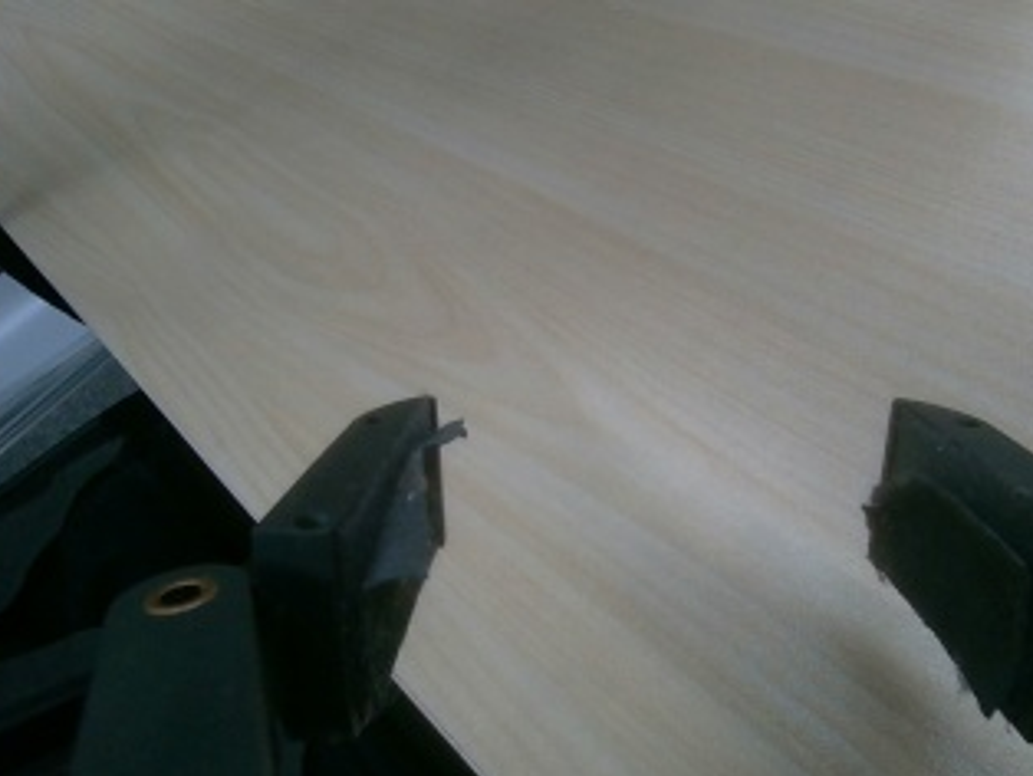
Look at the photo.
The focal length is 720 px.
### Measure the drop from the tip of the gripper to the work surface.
3 centimeters.

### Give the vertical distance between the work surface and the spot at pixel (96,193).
0 centimeters.

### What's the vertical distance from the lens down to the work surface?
13 centimeters.

